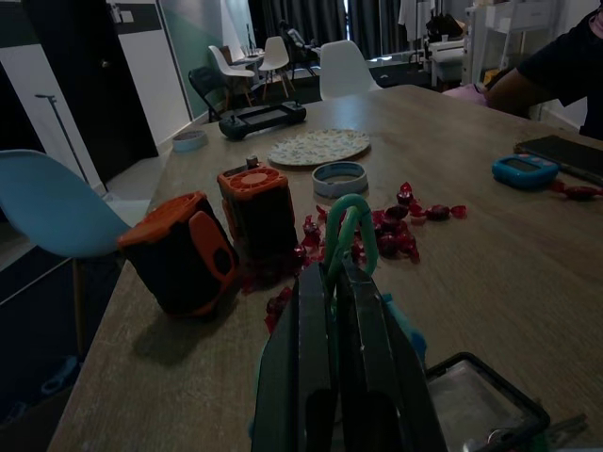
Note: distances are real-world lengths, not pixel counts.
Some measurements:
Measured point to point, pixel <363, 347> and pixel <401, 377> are 0.8 cm apart.
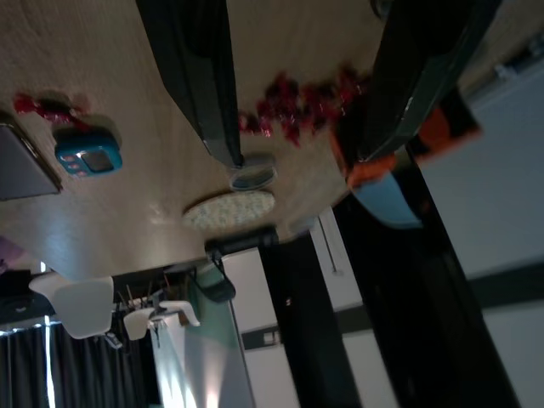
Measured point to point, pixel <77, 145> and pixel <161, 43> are 33.3 cm apart.
